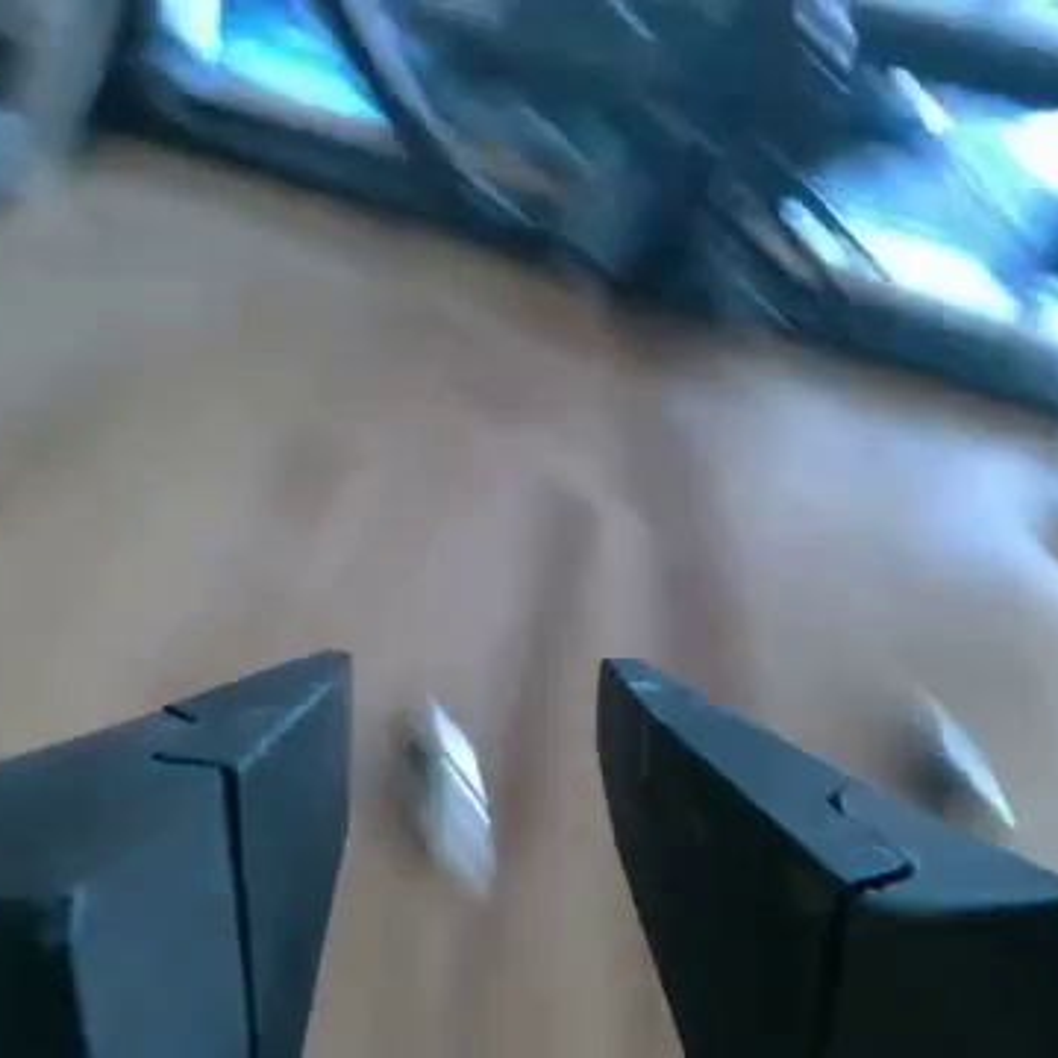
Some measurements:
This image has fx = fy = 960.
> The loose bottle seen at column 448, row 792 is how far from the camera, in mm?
286
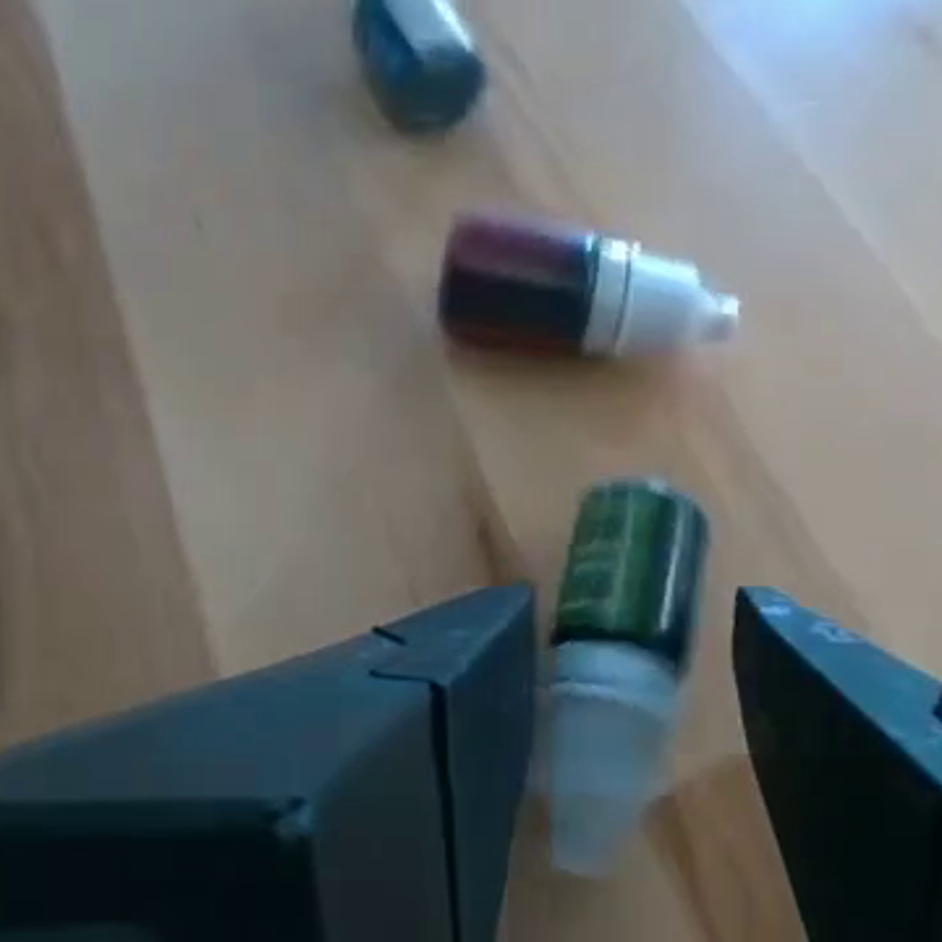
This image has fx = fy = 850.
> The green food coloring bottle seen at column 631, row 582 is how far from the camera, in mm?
109
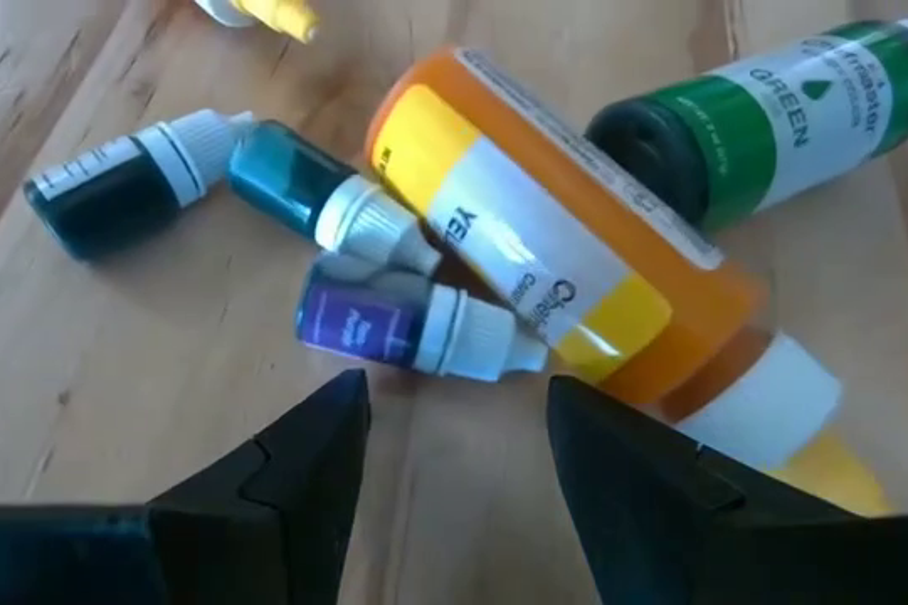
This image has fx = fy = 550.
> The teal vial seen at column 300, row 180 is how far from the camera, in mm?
112
